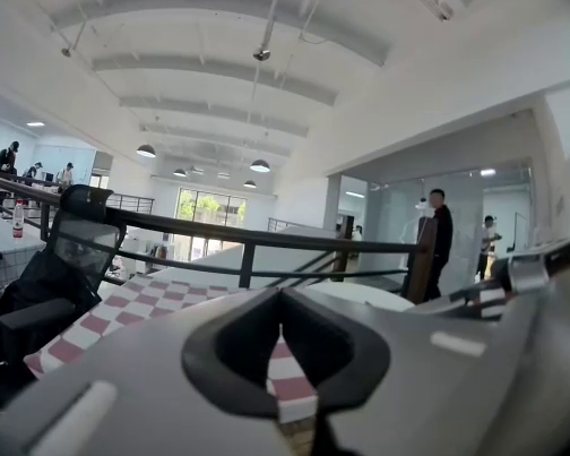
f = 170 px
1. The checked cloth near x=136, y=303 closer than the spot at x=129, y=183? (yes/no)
Yes.
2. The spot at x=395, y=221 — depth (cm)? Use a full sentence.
Seen from the camera, the spot at x=395, y=221 lies at a depth of 390.7 cm.
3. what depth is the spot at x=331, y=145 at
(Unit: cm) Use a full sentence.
The camera sees the spot at x=331, y=145 at a depth of 318.8 cm.
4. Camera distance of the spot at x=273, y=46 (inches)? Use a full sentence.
Relative to the camera, the spot at x=273, y=46 sits at a depth of 70.9 in.
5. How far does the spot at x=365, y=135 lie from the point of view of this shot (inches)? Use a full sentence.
The distance from the camera to the spot at x=365, y=135 is 87.1 in.
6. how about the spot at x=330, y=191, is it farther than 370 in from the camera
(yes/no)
No.
